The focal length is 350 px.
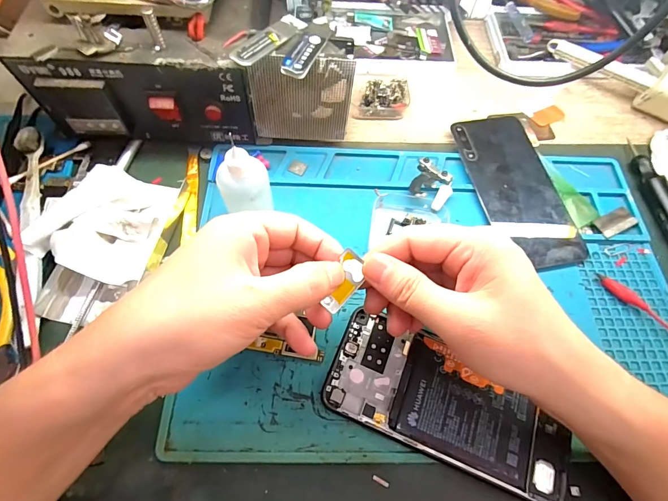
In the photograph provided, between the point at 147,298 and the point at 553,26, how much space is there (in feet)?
1.690

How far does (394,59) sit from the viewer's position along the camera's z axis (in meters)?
0.382

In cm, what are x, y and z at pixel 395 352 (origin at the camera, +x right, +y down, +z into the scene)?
(4.3, 7.2, 24.7)

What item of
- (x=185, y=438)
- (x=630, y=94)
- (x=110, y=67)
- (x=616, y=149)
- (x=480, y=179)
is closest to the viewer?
(x=185, y=438)

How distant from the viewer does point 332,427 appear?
0.227m

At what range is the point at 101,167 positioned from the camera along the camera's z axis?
0.950 feet

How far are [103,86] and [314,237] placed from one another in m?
0.197

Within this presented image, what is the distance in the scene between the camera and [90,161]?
0.992 feet

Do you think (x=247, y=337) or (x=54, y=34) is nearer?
(x=247, y=337)

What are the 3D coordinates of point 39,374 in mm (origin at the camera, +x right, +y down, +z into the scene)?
(-119, 50, 140)

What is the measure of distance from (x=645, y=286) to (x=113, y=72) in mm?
439

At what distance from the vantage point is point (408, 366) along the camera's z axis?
241 mm

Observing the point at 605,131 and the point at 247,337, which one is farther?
the point at 605,131

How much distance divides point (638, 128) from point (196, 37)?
1.423 ft

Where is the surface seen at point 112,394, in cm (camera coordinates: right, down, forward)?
(-9.2, 6.0, 14.4)

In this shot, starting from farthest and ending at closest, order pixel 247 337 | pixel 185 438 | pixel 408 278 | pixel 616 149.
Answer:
pixel 616 149
pixel 185 438
pixel 408 278
pixel 247 337

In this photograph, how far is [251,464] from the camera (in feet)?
0.712

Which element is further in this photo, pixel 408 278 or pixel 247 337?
pixel 408 278

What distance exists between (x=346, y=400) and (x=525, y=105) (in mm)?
346

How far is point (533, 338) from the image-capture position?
15.9cm

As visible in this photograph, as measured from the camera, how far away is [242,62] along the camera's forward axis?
23.8 centimetres

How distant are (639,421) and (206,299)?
20.3 cm

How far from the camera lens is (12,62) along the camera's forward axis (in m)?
0.240
